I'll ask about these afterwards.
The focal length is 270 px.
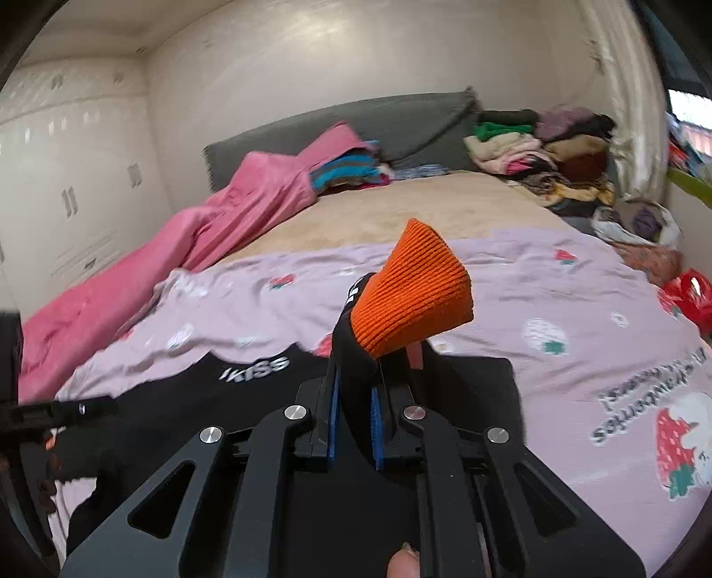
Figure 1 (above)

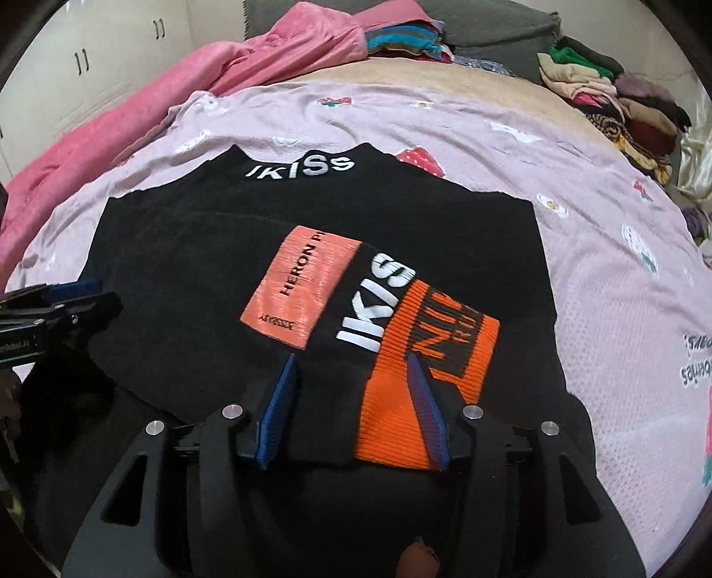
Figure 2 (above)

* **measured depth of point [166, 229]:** 17 centimeters
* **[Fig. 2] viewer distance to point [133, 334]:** 11 centimeters
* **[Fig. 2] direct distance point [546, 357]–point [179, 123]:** 72 centimeters
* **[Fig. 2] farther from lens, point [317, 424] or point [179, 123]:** point [179, 123]
